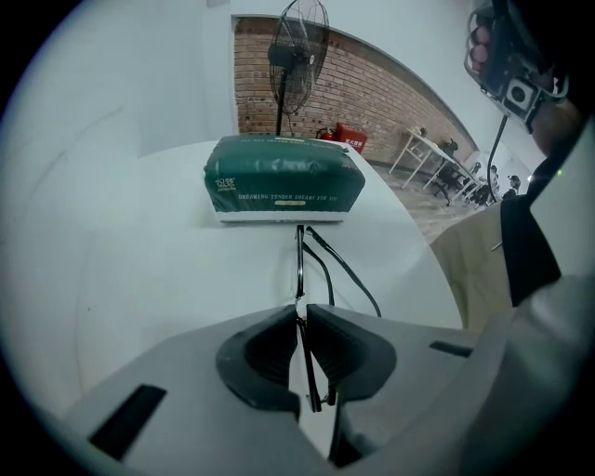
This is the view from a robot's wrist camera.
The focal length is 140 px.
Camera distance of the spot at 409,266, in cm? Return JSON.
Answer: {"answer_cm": 17.2}
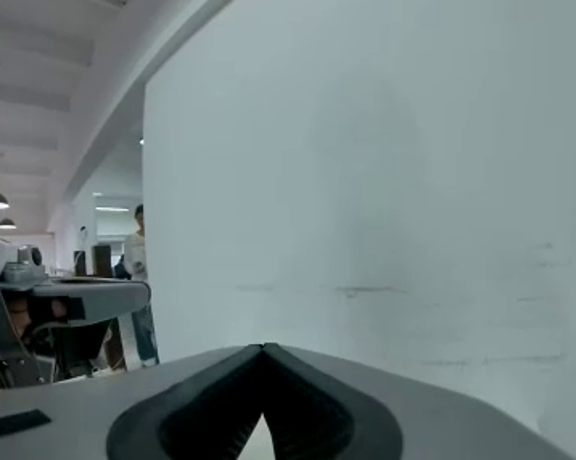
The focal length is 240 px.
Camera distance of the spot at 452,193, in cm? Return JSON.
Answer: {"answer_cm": 40.5}
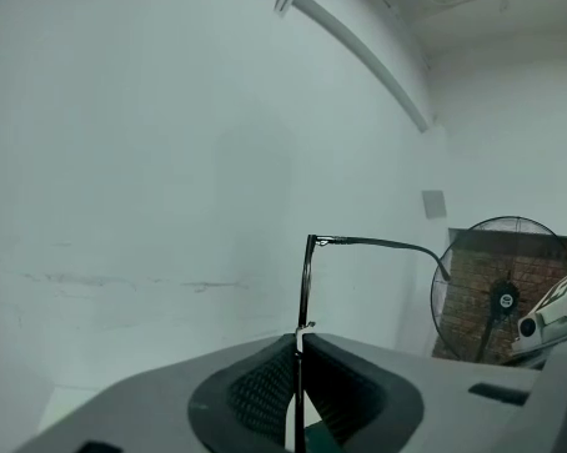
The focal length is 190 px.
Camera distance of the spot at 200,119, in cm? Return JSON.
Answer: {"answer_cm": 40.0}
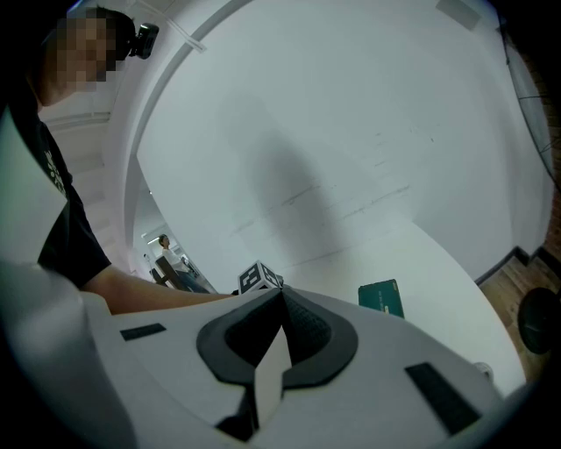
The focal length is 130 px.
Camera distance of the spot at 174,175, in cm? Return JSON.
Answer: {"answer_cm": 65.0}
